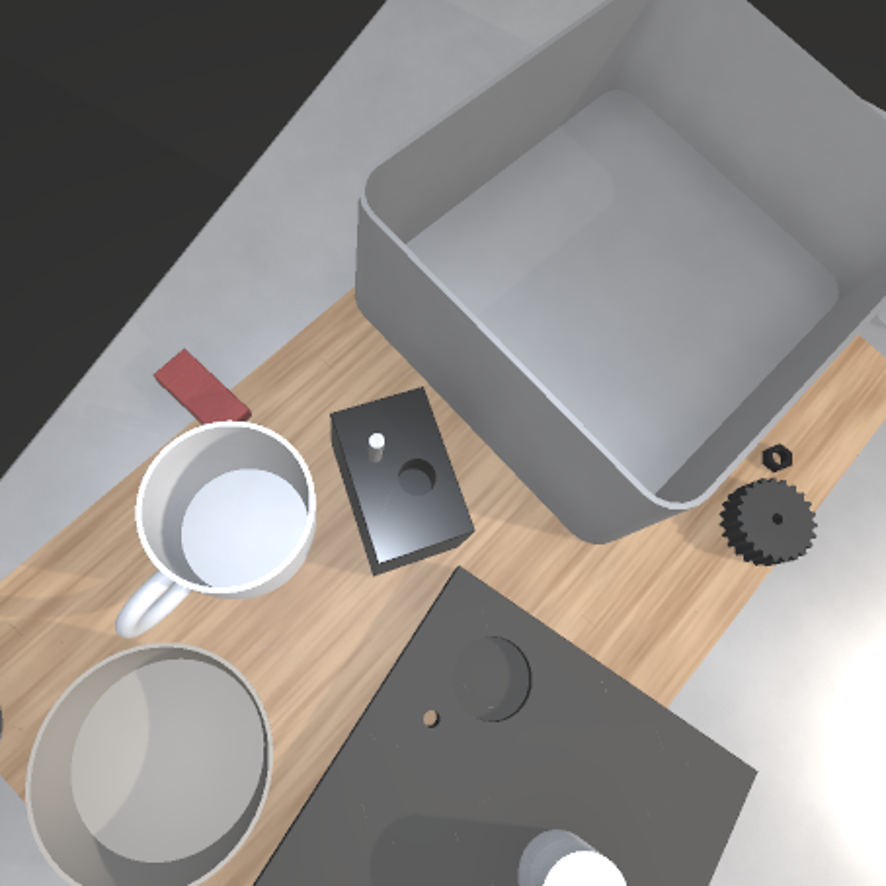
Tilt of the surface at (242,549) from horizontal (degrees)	0°
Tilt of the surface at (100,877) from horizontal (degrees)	82°
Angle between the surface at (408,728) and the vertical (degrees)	90°
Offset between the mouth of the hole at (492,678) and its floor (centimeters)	0.8 centimeters
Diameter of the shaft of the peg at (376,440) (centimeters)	0.8 centimeters
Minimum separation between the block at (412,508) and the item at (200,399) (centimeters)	5.2 centimeters
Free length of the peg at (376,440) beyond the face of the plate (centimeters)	3.0 centimeters
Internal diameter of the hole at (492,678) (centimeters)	4.5 centimeters
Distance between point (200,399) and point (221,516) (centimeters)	7.1 centimeters
